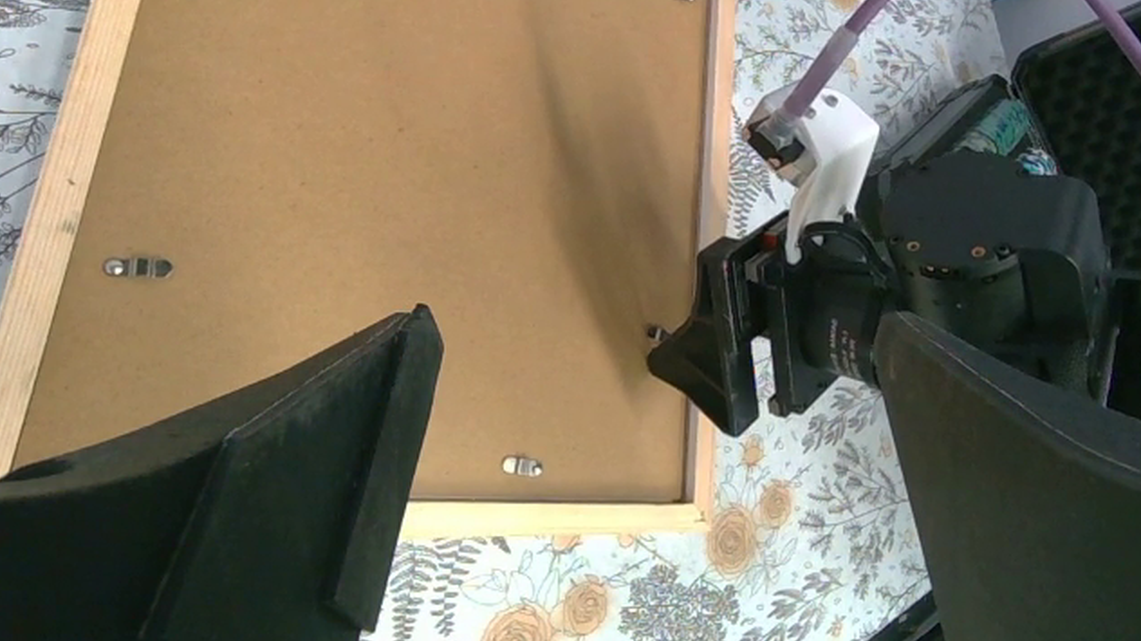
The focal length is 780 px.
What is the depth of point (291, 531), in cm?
9.2
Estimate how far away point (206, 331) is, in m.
0.325
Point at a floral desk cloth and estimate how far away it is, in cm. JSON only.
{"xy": [804, 567], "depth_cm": 50.3}
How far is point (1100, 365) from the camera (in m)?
0.288
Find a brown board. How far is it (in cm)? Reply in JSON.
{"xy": [416, 114], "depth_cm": 39.8}
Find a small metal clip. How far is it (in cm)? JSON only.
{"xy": [123, 268], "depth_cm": 31.0}
